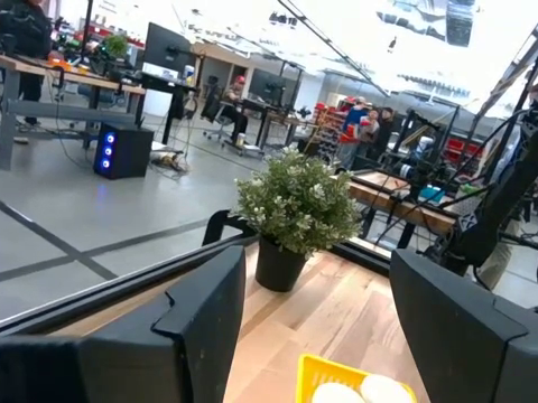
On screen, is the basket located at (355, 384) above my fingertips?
no

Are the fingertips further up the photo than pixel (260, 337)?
yes

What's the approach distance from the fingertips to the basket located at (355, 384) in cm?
~16.5 cm

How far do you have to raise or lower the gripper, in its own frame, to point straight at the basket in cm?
down 21.9 cm

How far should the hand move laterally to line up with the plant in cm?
left 0.2 cm

